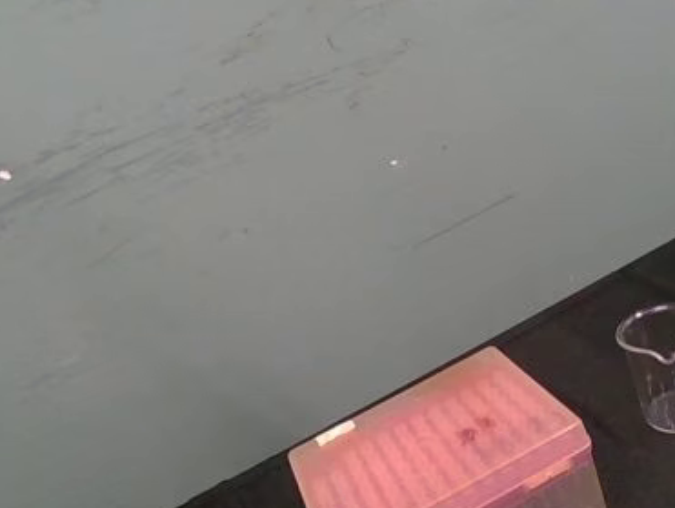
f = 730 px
Camera-to-pixel 37,332 range? Answer in centimetres. Digits only.
62.7
Camera-to-pixel 262,496 range? Answer in centimetres. Digits only.
44.6
Camera-to-pixel 10,235 range? Answer in centimetres. Digits only.
59.9
Camera-to-pixel 221,235 range? Answer in centimetres. Digits only.
64.6
Camera-to-pixel 672,448 range? Answer in centimetres. Digits only.
32.3
Camera-to-pixel 386,173 range? Answer in centimetres. Digits only.
67.1
Pixel 672,448 from pixel 221,235, distance? Answer in centimetres. Digits only.
42.6
Could you check if pixel 672,4 is closer to the camera than 50 cm?
nope
